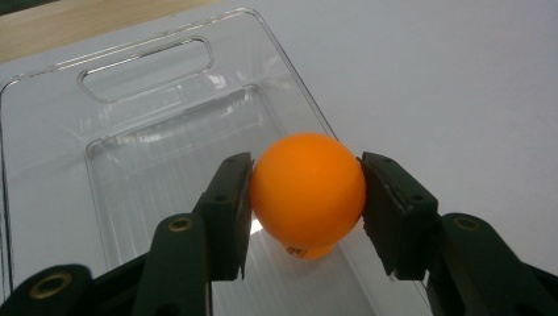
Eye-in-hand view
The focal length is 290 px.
point <82, 233> depth beyond point <194, 248>:
0.14 m.
point <323, 58> depth beyond point <452, 153>:
0.04 m.
point <432, 53> depth:
0.27 m.
point <119, 74> depth value:
0.26 m.
point <174, 59> range from camera:
0.26 m.
measured distance point <82, 233> to point <432, 53>:
0.33 m.
est. distance point <119, 74> to point <174, 59>:
0.05 m.
